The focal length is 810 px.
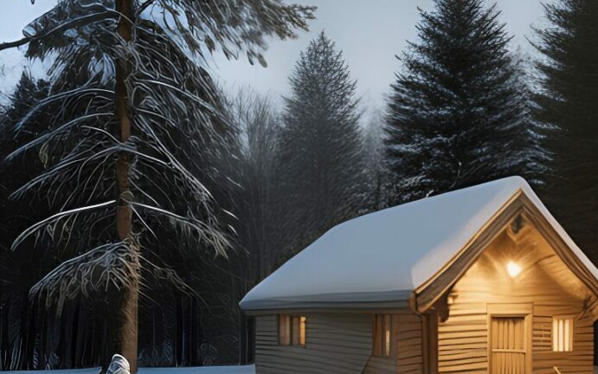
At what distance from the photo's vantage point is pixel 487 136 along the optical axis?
2987 centimetres

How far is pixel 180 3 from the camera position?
13.2 m

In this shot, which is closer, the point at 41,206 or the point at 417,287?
the point at 417,287

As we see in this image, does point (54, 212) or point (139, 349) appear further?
point (139, 349)

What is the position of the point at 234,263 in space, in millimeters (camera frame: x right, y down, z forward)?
(-2950, 3503, 37016)

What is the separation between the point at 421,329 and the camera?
15234 millimetres

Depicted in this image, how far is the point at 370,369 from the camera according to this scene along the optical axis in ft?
51.9

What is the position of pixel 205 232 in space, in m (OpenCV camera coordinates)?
(-2.42, 1.18, 21.11)

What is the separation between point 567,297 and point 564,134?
13508 mm

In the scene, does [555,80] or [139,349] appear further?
[139,349]

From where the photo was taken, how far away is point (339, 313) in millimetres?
16571

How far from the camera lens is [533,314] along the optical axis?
16395mm

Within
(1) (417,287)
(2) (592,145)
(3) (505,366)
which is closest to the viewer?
(1) (417,287)

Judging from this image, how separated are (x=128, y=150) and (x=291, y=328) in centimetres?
609

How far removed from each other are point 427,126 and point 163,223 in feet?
34.2

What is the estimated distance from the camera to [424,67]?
30.8m

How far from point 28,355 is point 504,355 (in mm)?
21654

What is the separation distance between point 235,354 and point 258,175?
10398 millimetres

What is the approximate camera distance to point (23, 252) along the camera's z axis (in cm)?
3067

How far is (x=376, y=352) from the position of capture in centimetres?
1572

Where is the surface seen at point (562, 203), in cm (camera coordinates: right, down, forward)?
(976, 59, 2930)

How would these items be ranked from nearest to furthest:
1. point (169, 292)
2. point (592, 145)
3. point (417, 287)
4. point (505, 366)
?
1. point (417, 287)
2. point (505, 366)
3. point (592, 145)
4. point (169, 292)

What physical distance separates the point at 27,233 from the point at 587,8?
66.0 ft
